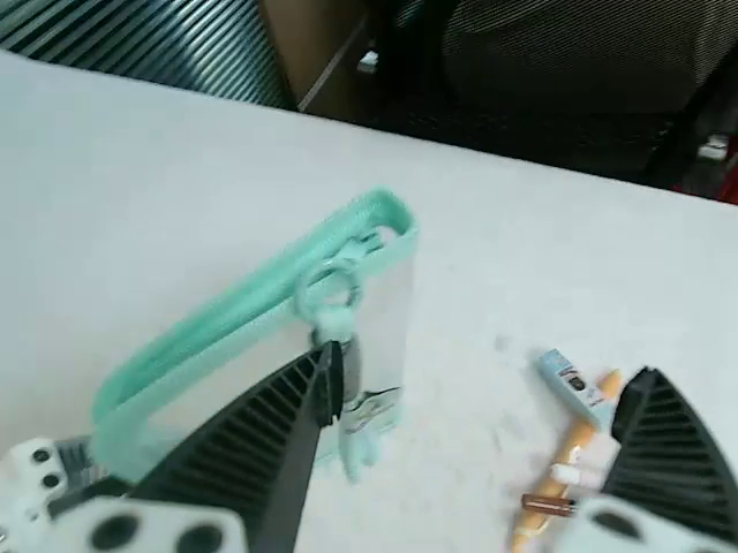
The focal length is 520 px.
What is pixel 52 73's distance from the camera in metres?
0.604

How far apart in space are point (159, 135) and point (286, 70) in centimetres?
71.1

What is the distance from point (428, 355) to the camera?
1.239 feet

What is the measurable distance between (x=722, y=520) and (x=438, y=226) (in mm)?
382

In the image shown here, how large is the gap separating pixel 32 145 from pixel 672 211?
61.6 centimetres

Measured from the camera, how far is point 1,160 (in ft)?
1.709

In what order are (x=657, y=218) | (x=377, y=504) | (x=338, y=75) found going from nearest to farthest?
1. (x=377, y=504)
2. (x=657, y=218)
3. (x=338, y=75)

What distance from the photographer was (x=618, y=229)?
1.432ft

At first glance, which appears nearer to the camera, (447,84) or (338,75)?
(447,84)

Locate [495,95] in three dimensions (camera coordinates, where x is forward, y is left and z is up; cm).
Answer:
(70.1, -15.4, 24.5)

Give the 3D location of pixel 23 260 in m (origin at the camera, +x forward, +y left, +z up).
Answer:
(0.445, 0.305, 0.014)

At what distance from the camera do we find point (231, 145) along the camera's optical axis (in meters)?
0.520

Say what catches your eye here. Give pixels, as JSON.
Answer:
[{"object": "pouch", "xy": [255, 311]}]

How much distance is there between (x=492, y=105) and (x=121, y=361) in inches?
22.18

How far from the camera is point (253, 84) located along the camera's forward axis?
1.147 meters

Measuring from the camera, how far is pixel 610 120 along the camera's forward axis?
2.187 ft

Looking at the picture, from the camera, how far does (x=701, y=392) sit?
0.353 metres
